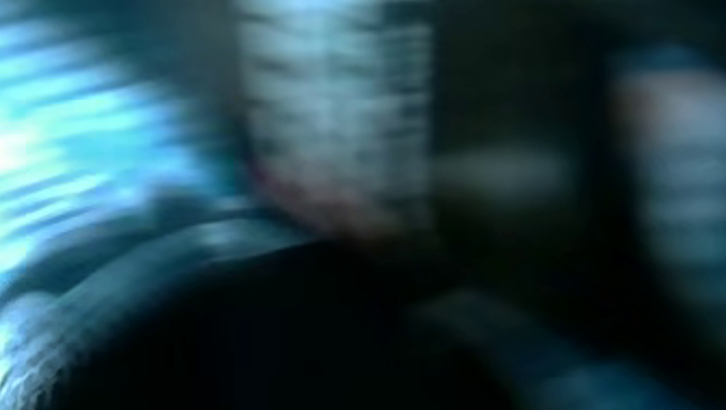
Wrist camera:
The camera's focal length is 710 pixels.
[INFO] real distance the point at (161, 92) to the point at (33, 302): 0.04 m
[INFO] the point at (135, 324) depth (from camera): 0.10 m
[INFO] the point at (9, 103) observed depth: 0.10 m
